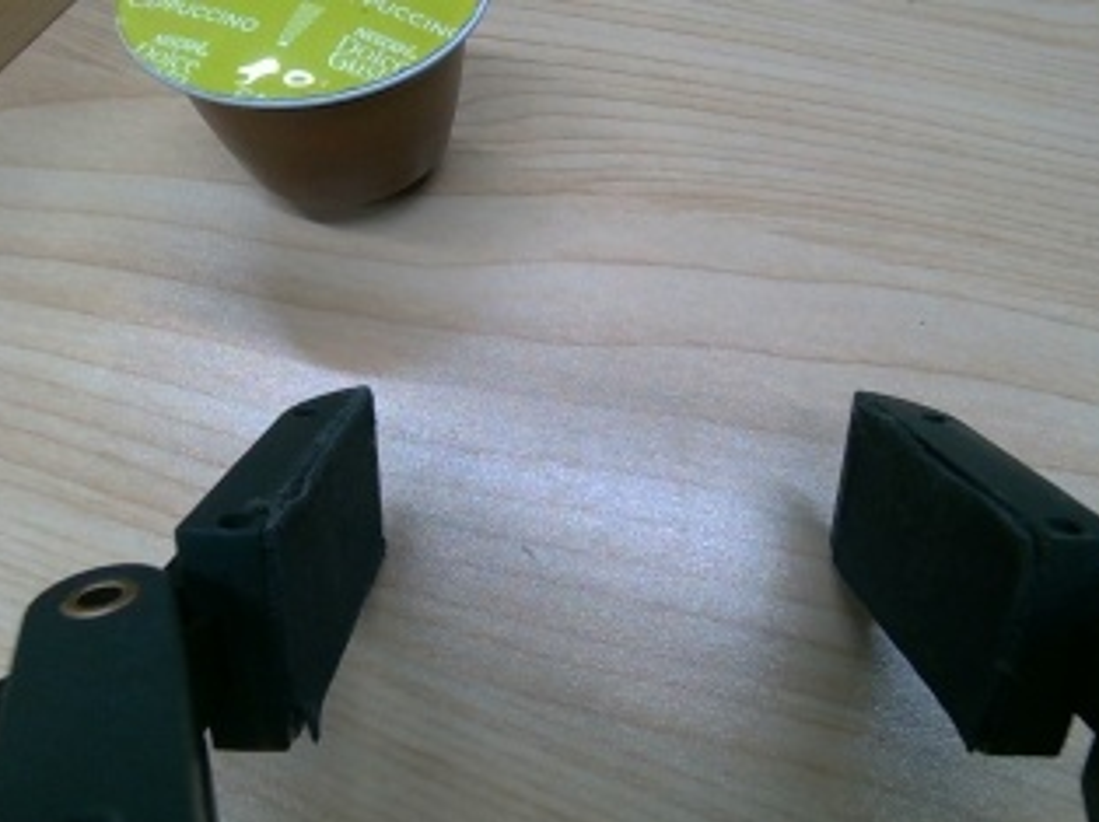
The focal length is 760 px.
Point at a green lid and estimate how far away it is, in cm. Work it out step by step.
Position in the image: (278, 54)
Opposite edges: (134, 54), (442, 54)
Size in the image = 442 - 134 = 308 px
Physical size ≈ 4.1 cm
Depth = focal length * physical size / size in the image = 760 * 4.1 / 308 = 10.1 cm
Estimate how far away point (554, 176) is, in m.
0.14
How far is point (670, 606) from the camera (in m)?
0.10
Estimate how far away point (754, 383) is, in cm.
11.9
